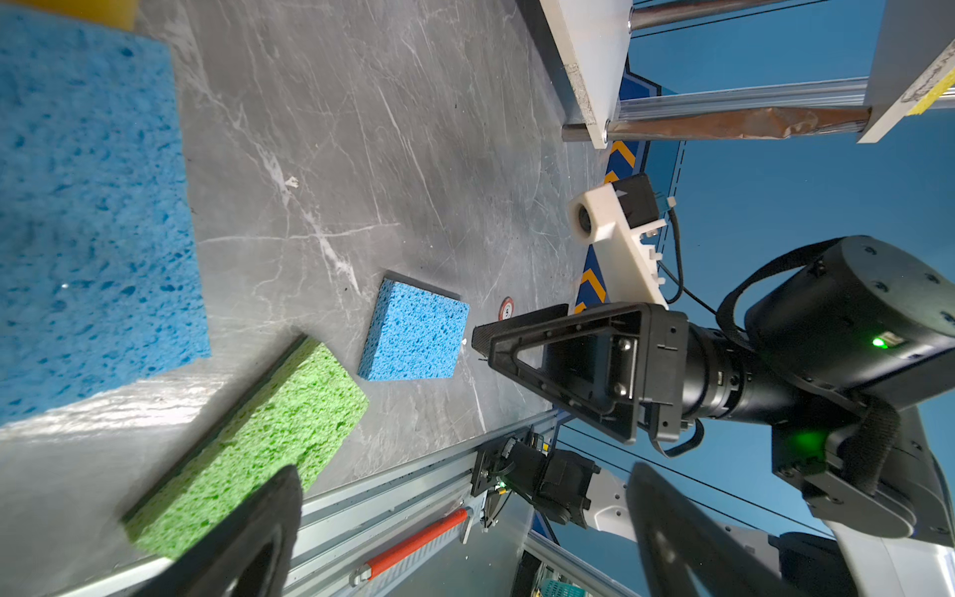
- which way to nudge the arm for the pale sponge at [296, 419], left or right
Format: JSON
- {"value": "left"}
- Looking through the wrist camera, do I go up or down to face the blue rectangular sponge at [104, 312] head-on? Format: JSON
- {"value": "up"}
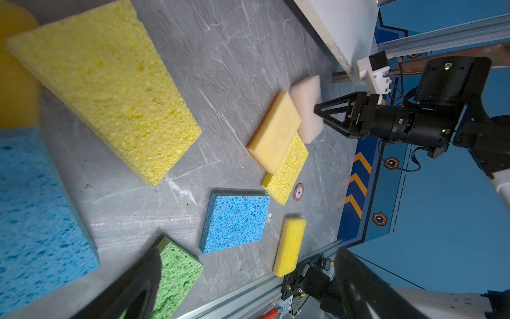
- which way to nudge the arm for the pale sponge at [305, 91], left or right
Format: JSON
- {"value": "right"}
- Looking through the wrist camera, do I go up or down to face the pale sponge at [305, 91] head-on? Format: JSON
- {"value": "up"}
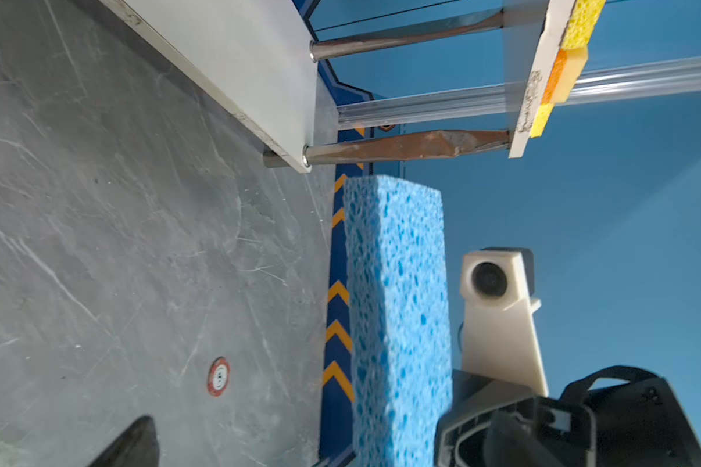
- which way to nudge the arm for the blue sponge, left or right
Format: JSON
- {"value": "right"}
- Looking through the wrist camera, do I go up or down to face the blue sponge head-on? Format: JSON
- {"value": "up"}
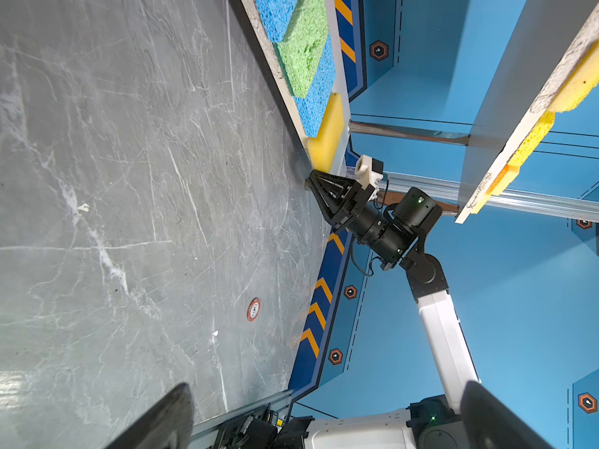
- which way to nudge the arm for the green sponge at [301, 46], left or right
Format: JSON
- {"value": "left"}
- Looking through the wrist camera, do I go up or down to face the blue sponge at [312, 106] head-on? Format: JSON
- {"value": "up"}
